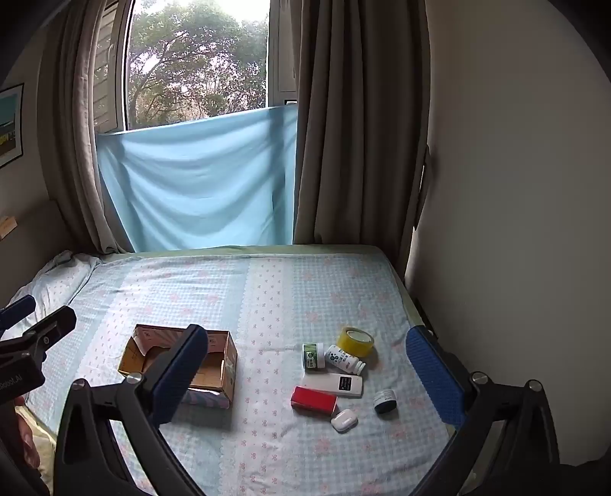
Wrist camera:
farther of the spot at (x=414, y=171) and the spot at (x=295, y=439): the spot at (x=414, y=171)
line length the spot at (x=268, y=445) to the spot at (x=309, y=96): 1.100 m
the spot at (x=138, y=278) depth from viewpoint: 0.856 m
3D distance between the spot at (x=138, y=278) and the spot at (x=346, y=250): 0.961 m
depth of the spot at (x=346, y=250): 1.039 m
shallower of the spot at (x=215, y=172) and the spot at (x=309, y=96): the spot at (x=309, y=96)
